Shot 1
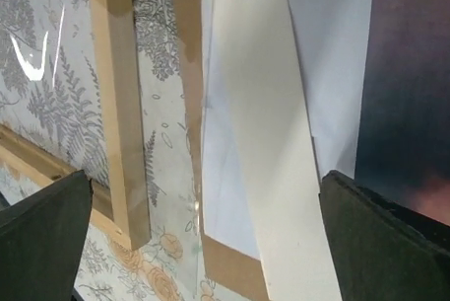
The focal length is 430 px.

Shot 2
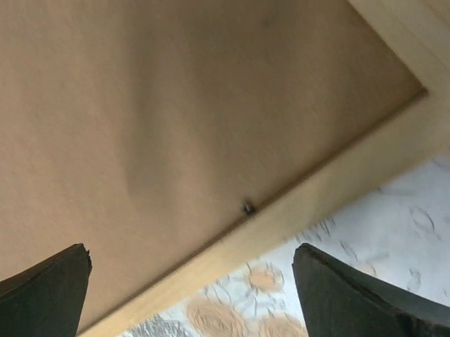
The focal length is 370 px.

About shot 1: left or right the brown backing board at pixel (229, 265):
right
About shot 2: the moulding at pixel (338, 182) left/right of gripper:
right
